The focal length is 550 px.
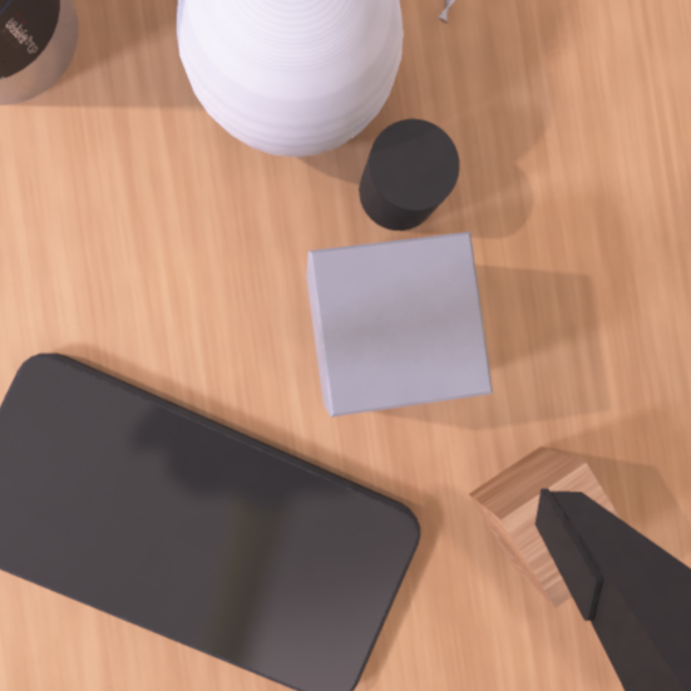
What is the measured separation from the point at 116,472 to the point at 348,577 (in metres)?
0.086

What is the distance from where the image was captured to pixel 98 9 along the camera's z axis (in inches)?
7.60

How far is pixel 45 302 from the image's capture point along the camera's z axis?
189mm

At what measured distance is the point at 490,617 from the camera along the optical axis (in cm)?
20.0

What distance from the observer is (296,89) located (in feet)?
0.470

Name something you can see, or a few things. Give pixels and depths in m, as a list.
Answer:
- block [398,324]: 0.152 m
- phone [192,527]: 0.184 m
- ball [291,64]: 0.139 m
- cube [518,507]: 0.169 m
- cap [408,174]: 0.172 m

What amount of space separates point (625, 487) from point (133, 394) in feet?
0.594

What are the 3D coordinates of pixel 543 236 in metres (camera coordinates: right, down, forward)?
(0.074, -0.041, 0.205)

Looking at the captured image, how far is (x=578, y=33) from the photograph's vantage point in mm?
208

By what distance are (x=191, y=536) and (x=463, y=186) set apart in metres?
0.157

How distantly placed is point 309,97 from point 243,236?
63 millimetres

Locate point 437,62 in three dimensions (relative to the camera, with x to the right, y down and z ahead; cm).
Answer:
(3.4, -10.5, 20.3)

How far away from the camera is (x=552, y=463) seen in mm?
184

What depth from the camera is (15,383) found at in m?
0.180

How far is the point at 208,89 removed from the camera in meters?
0.151
